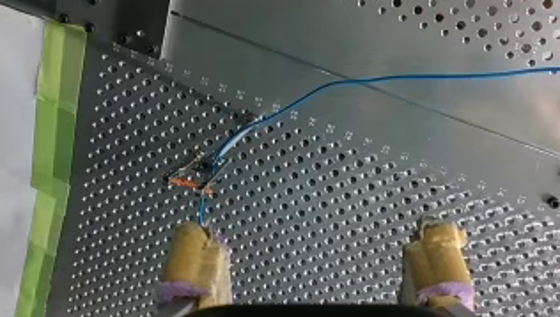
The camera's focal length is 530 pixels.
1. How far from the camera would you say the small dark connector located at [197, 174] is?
Roughly 0.601 meters.
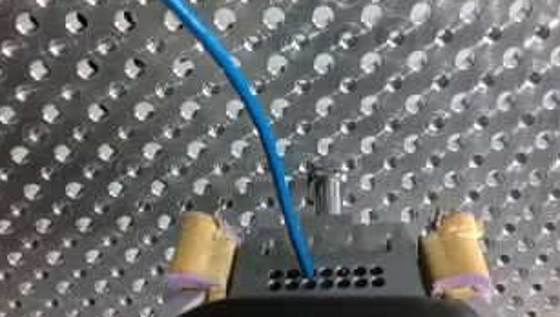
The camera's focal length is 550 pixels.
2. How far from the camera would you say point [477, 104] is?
Roughly 0.237 meters.
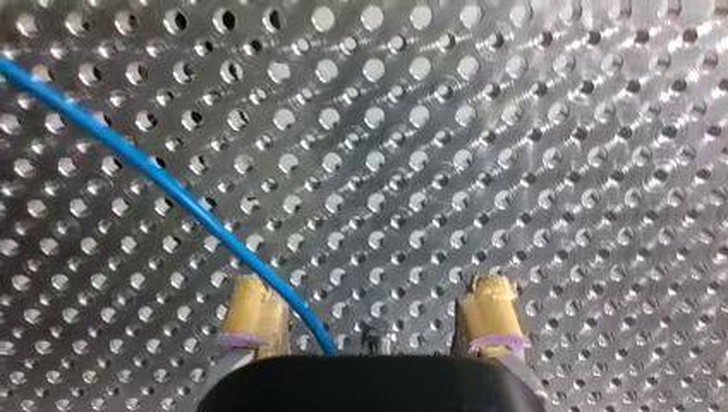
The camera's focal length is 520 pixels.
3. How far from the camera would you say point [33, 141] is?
Roughly 0.231 meters.
